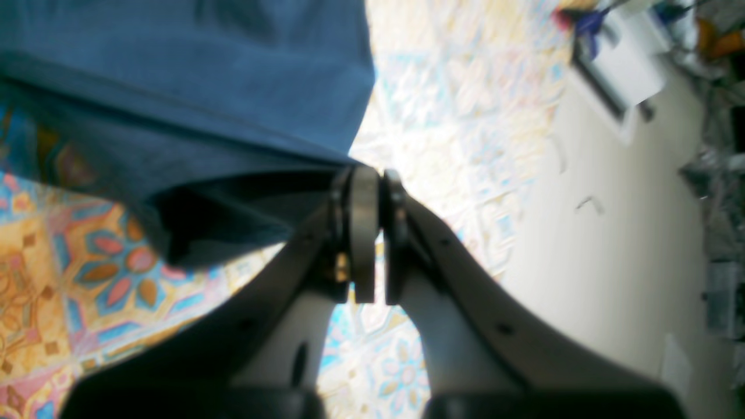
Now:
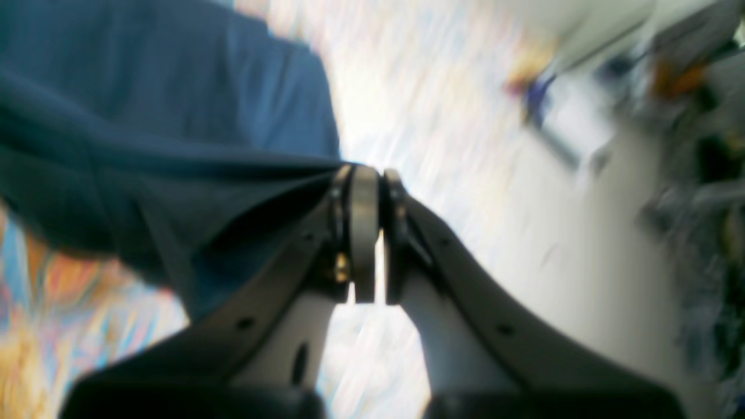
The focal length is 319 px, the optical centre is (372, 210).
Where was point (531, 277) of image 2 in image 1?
[562, 226]
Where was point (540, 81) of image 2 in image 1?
[594, 12]
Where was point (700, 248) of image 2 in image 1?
[733, 214]
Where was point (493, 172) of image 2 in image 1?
[534, 110]
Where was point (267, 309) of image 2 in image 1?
on the gripper
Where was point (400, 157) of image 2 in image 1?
[435, 83]
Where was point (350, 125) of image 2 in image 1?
[383, 40]
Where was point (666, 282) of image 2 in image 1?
[695, 246]
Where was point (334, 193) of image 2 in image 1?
on the gripper
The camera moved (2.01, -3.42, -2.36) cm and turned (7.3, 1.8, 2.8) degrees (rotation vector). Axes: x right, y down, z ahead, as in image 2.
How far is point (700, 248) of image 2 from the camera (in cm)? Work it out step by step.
Same point in image 1: (733, 214)
Lens distortion: too large to triangulate
Depth ≈ 89.9 cm
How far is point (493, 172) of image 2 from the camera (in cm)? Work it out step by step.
Same point in image 1: (534, 110)
Lens distortion: small
Corrected for the turn = (534, 110) rotated by (-7.3, -1.8, -2.8) degrees = (513, 147)
Shift in y = 147 − 172 = -25 px
Pixels from centre = 147 − 210 = -63 px
Depth = (focal length × move down − pixels from centre × move ahead) / shift = (319 × (-3.42) − (-63) × (-2.36)) / (-25) = (-1090.98 − 148.68) / (-25) = -1239.66 / (-25) = 49.6 cm
